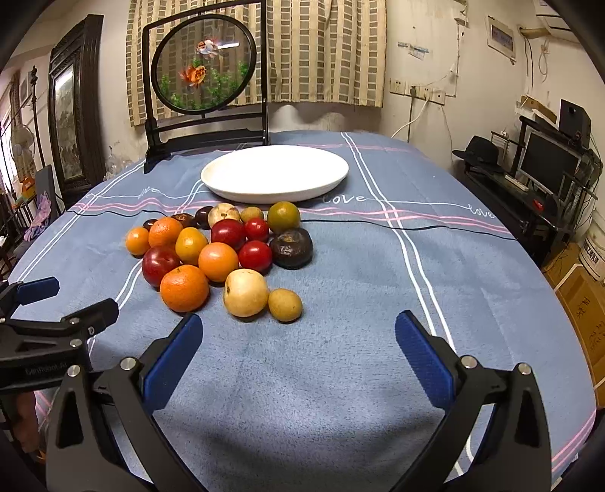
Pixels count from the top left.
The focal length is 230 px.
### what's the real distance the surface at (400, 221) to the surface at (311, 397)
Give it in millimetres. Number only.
237

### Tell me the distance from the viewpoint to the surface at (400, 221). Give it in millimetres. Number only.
284

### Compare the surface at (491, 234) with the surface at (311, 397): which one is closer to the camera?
surface at (311, 397)

